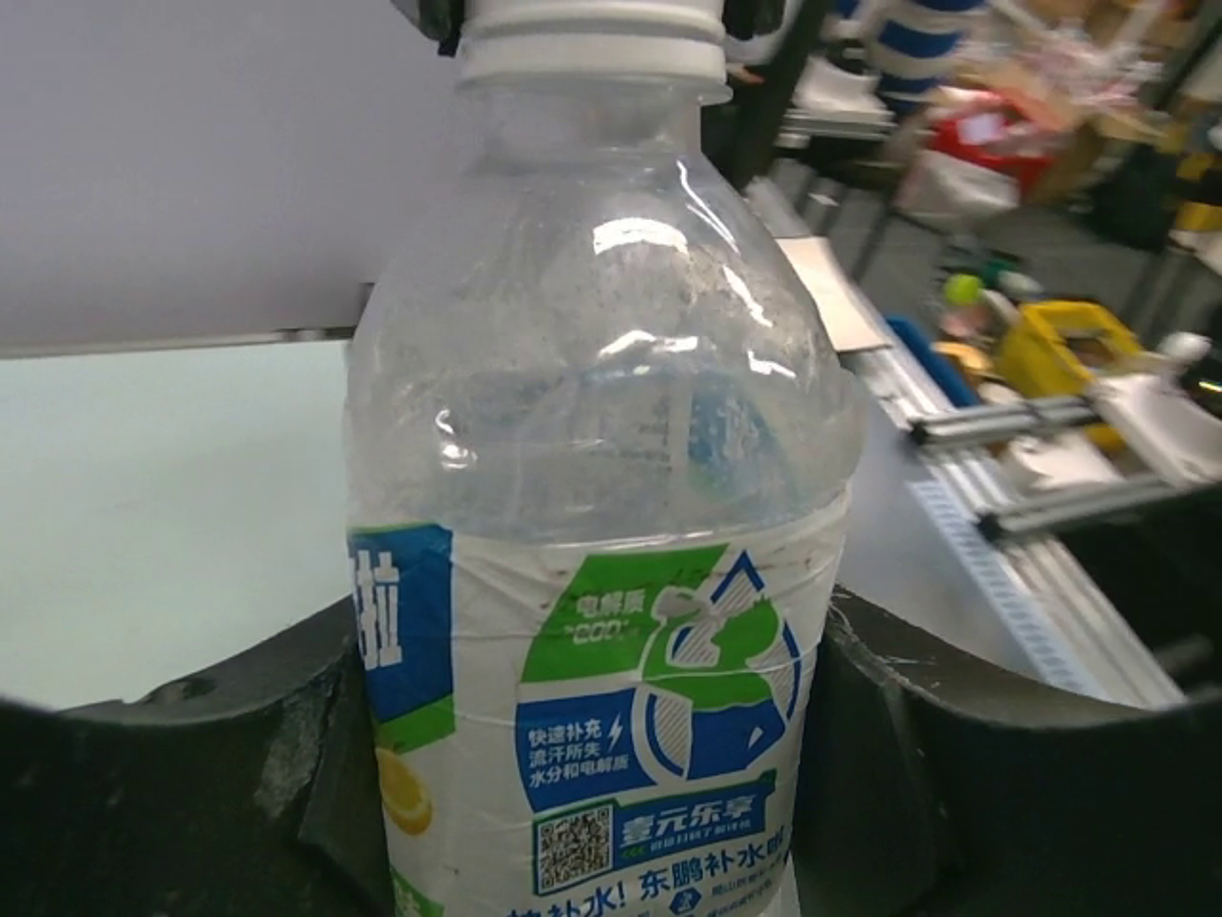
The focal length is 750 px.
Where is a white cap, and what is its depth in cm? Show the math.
Position in the image: (663, 39)
Opposite edges: (463, 42), (722, 42)
Apparent size = 722 - 463 = 259 px
Actual size ~ 3.1 cm
Depth = focal length * actual size / apparent size = 750 * 3.1 / 259 = 9.0 cm
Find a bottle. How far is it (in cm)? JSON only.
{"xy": [604, 419], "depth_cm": 8.1}
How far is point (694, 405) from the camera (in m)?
0.083
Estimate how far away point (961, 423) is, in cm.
78.2
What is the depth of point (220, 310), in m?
0.707
